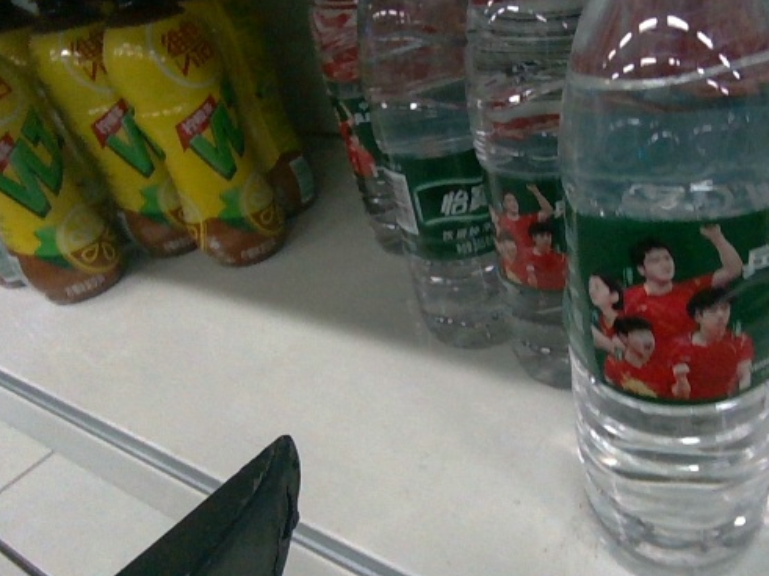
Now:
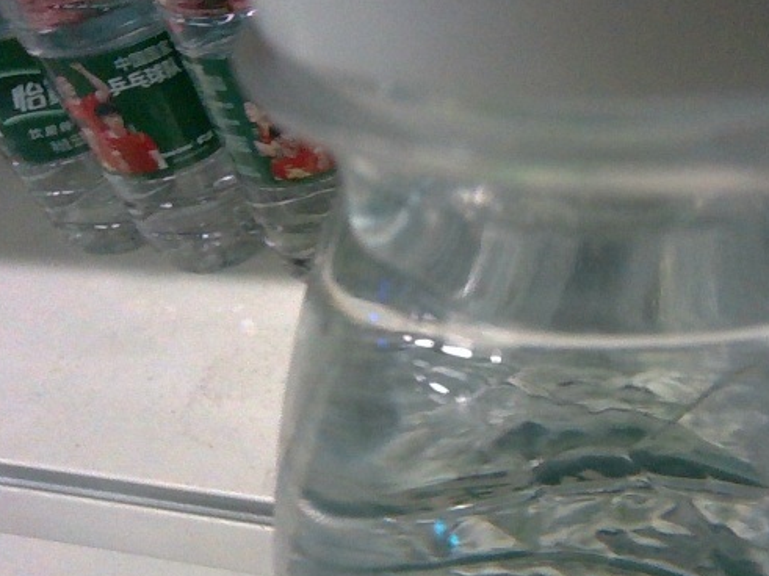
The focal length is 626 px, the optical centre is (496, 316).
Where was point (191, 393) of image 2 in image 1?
[564, 530]
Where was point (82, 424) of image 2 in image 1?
[451, 539]
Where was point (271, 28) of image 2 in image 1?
hidden
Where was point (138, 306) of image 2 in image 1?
[497, 411]
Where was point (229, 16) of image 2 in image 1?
hidden
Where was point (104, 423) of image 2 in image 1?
[473, 543]
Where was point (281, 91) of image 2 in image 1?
hidden
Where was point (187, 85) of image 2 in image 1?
hidden
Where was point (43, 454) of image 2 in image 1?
[415, 564]
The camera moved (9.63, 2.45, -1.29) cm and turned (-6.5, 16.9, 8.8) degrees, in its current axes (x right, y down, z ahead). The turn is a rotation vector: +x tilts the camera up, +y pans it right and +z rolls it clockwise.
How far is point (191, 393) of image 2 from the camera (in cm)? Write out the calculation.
In image 1: (564, 530)
Lens distortion: small
Corrected for the turn = (564, 530) rotated by (6.5, -16.9, -8.8) degrees = (405, 456)
Disparity in x = 405 - 191 = 214 px
Pixels from centre = 405 - 496 = -91 px
Depth = (focal length * move right - pixels from centre * move ahead) / disparity = (626 * 9.63 - (-91) * (-1.29)) / 214 = (6028.38 - 117.39) / 214 = 5910.99 / 214 = 27.6 cm
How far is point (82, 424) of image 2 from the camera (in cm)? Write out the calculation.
In image 1: (451, 539)
Lens distortion: small
Corrected for the turn = (451, 539) rotated by (6.5, -16.9, -8.8) degrees = (293, 491)
Disparity in x = 293 - 82 = 211 px
Pixels from centre = 293 - 496 = -203 px
Depth = (focal length * move right - pixels from centre * move ahead) / disparity = (626 * 9.63 - (-203) * (-1.29)) / 211 = (6028.38 - 261.87) / 211 = 5766.51 / 211 = 27.3 cm
